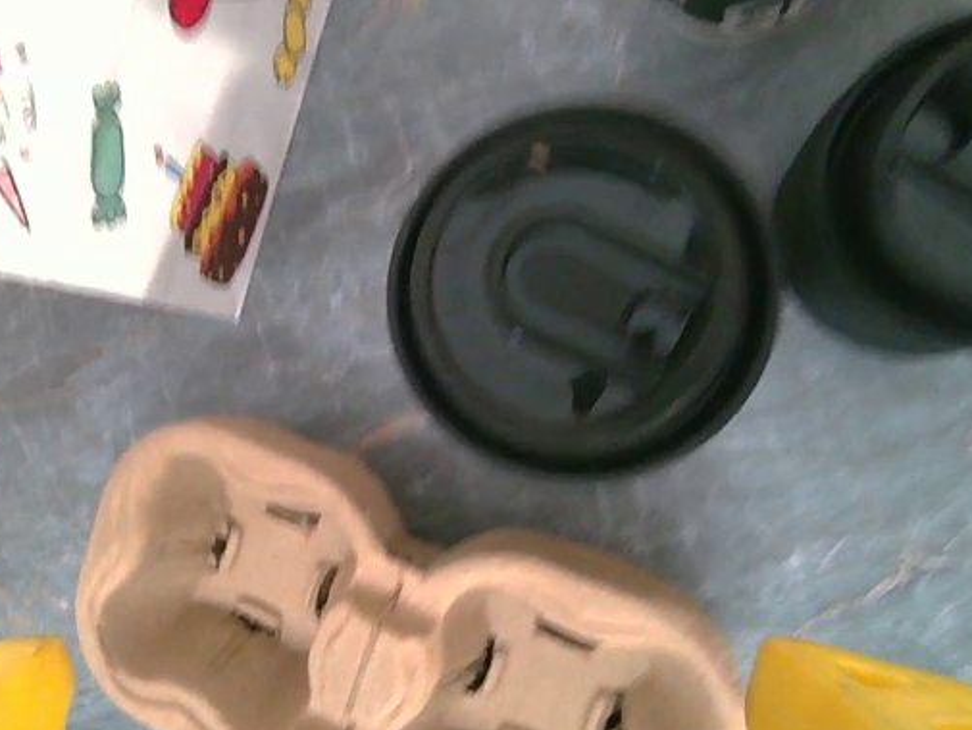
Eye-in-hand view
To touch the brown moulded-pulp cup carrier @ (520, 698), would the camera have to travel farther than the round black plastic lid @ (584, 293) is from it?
yes
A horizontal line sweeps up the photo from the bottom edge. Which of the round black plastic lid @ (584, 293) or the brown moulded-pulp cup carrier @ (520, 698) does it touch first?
the brown moulded-pulp cup carrier
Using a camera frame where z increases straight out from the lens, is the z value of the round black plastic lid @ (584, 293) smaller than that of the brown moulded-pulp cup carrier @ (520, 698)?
yes
